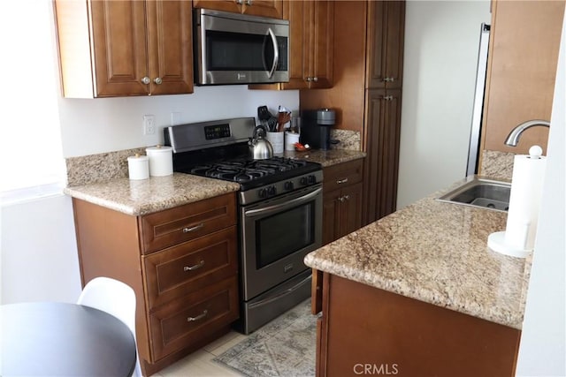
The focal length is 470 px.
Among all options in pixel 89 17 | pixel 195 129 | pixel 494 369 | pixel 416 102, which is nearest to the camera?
pixel 494 369

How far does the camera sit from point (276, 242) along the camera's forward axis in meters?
2.84

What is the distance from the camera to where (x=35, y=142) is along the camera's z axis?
2.36 m

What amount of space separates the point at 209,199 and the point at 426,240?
119 cm

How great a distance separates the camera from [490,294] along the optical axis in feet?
4.02

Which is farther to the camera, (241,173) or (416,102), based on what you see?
(416,102)

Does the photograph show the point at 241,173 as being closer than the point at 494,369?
No

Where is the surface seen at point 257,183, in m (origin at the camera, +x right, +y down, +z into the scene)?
(-0.14, -0.03, 2.62)

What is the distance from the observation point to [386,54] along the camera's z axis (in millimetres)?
3738

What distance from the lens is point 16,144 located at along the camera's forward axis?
229 cm

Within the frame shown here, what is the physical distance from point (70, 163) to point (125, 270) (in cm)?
65

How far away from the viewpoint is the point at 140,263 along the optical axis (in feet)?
7.14

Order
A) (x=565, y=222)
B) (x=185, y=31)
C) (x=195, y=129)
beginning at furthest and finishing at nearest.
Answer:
1. (x=195, y=129)
2. (x=185, y=31)
3. (x=565, y=222)

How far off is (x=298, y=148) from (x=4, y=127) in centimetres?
199

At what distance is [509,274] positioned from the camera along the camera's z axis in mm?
1346

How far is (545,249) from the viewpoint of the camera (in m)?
0.80

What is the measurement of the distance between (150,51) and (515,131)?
1739mm

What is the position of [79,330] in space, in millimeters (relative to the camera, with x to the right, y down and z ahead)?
(-622, 434, 1431)

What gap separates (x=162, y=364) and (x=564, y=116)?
7.44ft

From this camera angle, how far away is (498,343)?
1.22 m

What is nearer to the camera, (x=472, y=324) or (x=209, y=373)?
(x=472, y=324)

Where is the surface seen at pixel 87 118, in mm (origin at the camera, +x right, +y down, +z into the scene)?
(-1042, -373, 2506)

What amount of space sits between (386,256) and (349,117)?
2.37 meters
